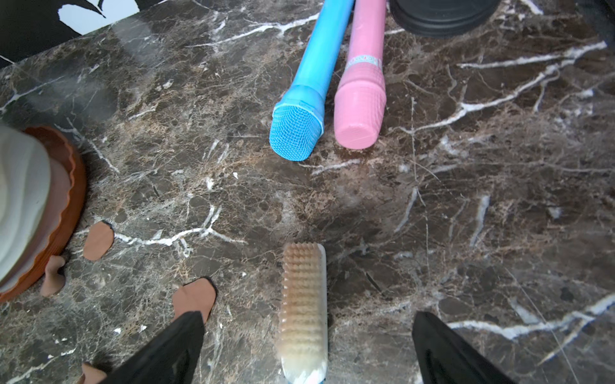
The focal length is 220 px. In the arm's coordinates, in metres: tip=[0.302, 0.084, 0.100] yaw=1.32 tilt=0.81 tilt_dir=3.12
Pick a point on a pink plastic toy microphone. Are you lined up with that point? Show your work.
Pink plastic toy microphone: at (363, 74)
Spot straight below the gripper: (331, 299)
Offset right in the image ≈ 0.038 m
Offset up in the image ≈ 0.167 m
Image right, in the arm's axes = (cos(yaw), sin(yaw)) = (cos(1.32), sin(1.32)) = (0.248, 0.969)
Image up, in the arm's axes = (-sin(yaw), cos(yaw)) = (-0.969, 0.248)
Move = offset right * image right + offset up * image up = 0.038 * (0.248, 0.969) + 0.167 * (-0.969, 0.248) = (-0.152, 0.078) m
New position = tip + move = (0.302, 0.084) + (-0.152, 0.078) = (0.150, 0.162) m
Distance to move = sqrt((-0.152)^2 + 0.078^2) = 0.171 m
Lined up (within 0.02 m)? 0.171 >= 0.02, so no
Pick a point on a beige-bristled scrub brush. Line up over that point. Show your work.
Beige-bristled scrub brush: at (303, 299)
Spot straight below the gripper: (331, 299)
Offset right in the image ≈ -0.024 m
Offset up in the image ≈ 0.000 m
Image right, in the arm's axes = (cos(yaw), sin(yaw)) = (cos(1.32), sin(1.32)) = (0.248, 0.969)
Image up, in the arm's axes = (-sin(yaw), cos(yaw)) = (-0.969, 0.248)
Move = offset right * image right + offset up * image up = -0.024 * (0.248, 0.969) + 0.000 * (-0.969, 0.248) = (-0.006, -0.023) m
New position = tip + move = (0.302, 0.084) + (-0.006, -0.023) = (0.296, 0.061) m
Distance to move = sqrt((-0.006)^2 + (-0.023)^2) = 0.024 m
Lined up already (within 0.02 m)? 0.024 >= 0.02, so no
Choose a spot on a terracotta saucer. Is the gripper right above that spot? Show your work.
Terracotta saucer: at (71, 199)
Spot straight below the gripper: (331, 299)
Offset right in the image ≈ -0.295 m
Offset up in the image ≈ 0.094 m
Image right, in the arm's axes = (cos(yaw), sin(yaw)) = (cos(1.32), sin(1.32)) = (0.248, 0.969)
Image up, in the arm's axes = (-sin(yaw), cos(yaw)) = (-0.969, 0.248)
Move = offset right * image right + offset up * image up = -0.295 * (0.248, 0.969) + 0.094 * (-0.969, 0.248) = (-0.164, -0.263) m
New position = tip + move = (0.302, 0.084) + (-0.164, -0.263) = (0.138, -0.179) m
Distance to move = sqrt((-0.164)^2 + (-0.263)^2) = 0.310 m
Lined up (within 0.02 m)? 0.310 >= 0.02, so no
